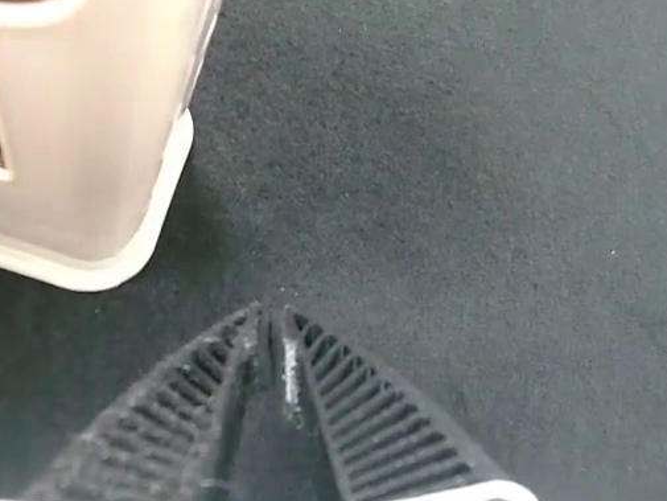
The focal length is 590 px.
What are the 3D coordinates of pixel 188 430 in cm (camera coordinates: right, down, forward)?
(-2.4, 3.0, 9.9)

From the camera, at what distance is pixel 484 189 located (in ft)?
0.868

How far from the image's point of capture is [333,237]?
232mm

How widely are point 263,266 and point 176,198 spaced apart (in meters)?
0.040

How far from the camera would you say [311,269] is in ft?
0.734

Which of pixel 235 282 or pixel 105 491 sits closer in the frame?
pixel 105 491

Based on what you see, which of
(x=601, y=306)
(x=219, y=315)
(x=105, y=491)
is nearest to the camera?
(x=105, y=491)

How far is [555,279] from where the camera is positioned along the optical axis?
0.852 feet

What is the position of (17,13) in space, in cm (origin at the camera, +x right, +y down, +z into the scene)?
(-5.1, -3.8, 9.8)

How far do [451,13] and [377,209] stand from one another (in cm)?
12.3

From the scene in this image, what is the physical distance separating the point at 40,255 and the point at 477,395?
0.528ft

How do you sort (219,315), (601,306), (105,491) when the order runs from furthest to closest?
(601,306) → (219,315) → (105,491)

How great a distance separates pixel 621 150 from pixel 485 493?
0.879ft

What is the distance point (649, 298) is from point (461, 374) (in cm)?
11.0

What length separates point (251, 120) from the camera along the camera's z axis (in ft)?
0.783

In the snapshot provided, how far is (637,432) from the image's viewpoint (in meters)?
0.245

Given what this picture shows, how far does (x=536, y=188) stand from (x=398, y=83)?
80mm

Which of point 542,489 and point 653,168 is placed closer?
point 542,489

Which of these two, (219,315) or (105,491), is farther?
(219,315)

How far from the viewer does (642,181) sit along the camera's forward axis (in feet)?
0.983

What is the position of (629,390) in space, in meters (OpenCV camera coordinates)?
(0.126, 0.060, 0.251)

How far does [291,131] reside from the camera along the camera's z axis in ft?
0.797

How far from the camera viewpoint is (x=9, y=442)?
174 mm
